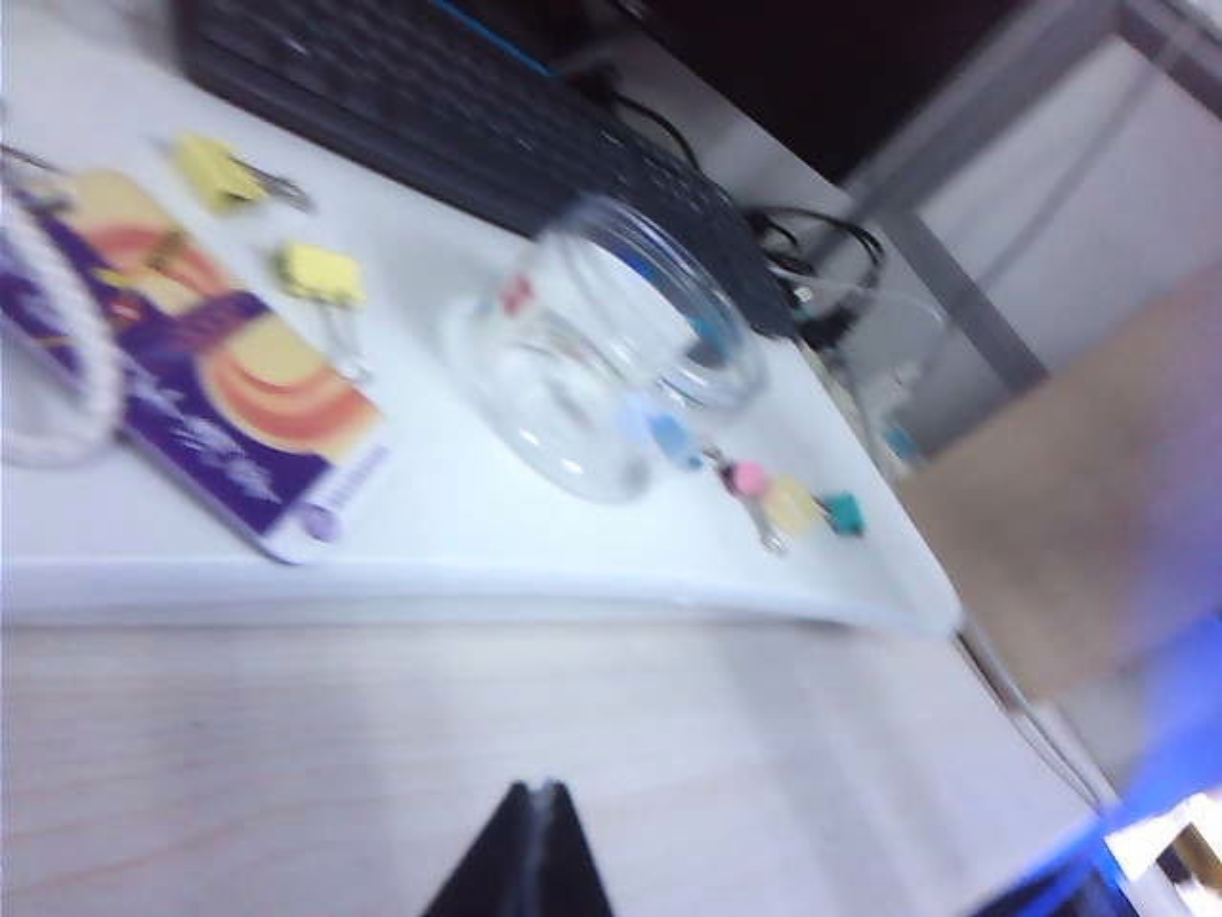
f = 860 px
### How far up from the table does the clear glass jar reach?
As it sits, the clear glass jar is 6.4 cm tall.

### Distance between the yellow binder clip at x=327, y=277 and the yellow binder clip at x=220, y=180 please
Measured point to point, the yellow binder clip at x=327, y=277 and the yellow binder clip at x=220, y=180 are 4.1 cm apart.

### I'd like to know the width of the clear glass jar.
Side to side, the width of the clear glass jar is about 9.3 cm.

